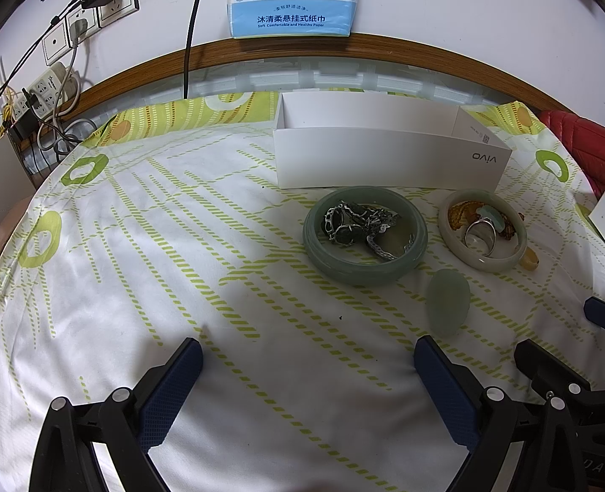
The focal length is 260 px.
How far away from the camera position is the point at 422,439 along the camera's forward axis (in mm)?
77

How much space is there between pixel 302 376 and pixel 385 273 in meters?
0.063

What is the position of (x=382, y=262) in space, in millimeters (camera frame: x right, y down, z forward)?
(44, 9, 137)

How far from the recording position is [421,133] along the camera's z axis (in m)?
0.147

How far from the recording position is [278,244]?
14.8 centimetres

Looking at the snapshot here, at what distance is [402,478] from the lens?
67mm

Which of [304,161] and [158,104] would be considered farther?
[158,104]

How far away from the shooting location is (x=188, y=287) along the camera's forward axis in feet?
0.430

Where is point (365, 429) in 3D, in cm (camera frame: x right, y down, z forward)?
(2.5, 7.4, 8.4)

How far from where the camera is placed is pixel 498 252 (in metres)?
0.140

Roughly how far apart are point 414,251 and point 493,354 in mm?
72

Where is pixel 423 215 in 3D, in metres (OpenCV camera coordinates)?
(0.082, -0.022, 0.162)

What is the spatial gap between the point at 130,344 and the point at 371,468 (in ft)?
0.428

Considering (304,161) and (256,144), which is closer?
(304,161)

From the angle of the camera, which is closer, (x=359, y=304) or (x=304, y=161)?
(x=359, y=304)

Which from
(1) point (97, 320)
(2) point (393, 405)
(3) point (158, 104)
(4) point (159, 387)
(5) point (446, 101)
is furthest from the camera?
(5) point (446, 101)

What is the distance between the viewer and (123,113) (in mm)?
280

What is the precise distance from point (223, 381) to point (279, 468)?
0.149 ft

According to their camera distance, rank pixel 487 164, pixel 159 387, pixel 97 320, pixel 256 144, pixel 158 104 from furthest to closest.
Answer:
pixel 158 104 > pixel 256 144 > pixel 487 164 > pixel 97 320 > pixel 159 387

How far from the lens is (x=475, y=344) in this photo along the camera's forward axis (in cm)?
10.4

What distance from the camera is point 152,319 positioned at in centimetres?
11.8

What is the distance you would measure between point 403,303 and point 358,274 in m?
0.028

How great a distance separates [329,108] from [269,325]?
0.200m
